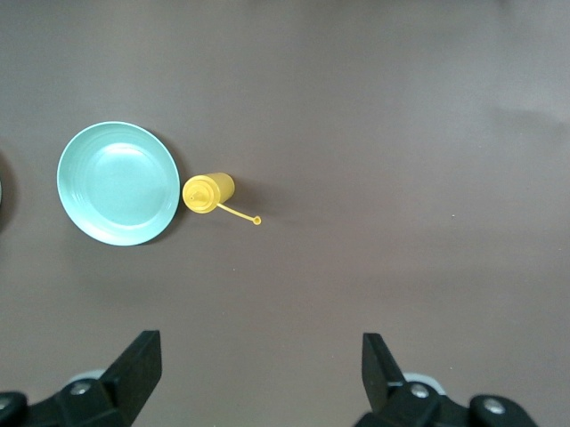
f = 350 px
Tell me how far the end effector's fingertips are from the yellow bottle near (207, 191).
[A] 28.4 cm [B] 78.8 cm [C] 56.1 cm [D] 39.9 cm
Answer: A
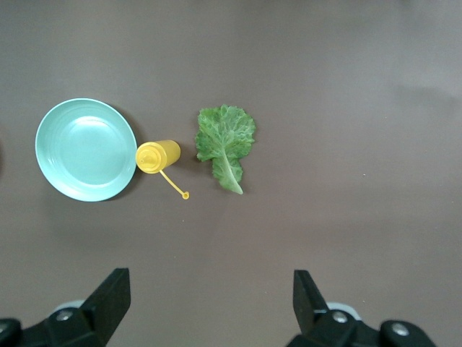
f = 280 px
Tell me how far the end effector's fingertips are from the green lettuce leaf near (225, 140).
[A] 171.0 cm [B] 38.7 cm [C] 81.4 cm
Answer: B
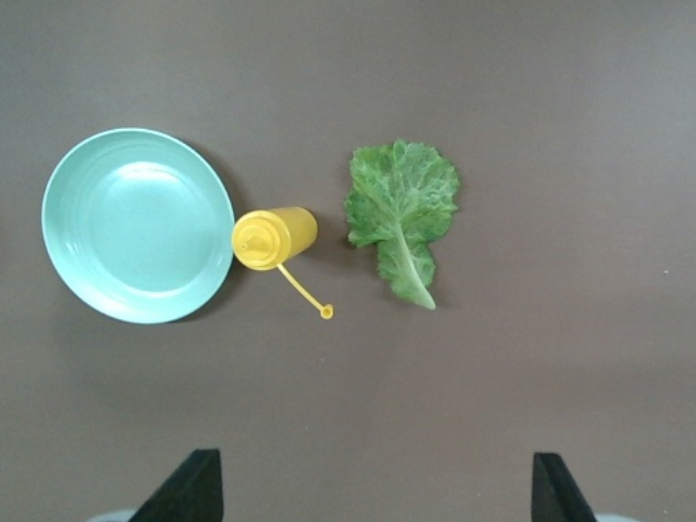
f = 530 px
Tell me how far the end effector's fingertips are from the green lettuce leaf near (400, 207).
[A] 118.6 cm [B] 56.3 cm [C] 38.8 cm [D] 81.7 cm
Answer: C
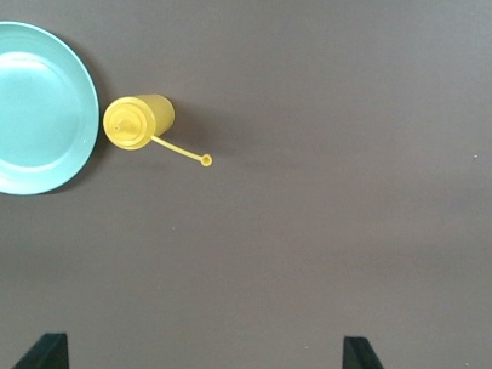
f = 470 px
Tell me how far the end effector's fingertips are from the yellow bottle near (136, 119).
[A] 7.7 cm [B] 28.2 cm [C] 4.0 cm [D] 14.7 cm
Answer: B
